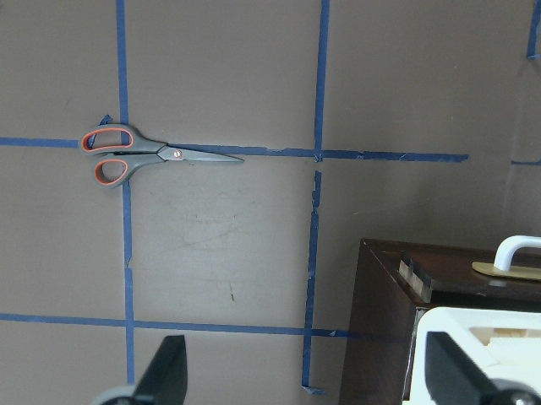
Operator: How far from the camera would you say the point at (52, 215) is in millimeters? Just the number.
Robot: 508
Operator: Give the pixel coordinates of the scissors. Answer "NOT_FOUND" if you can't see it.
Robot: (156, 153)
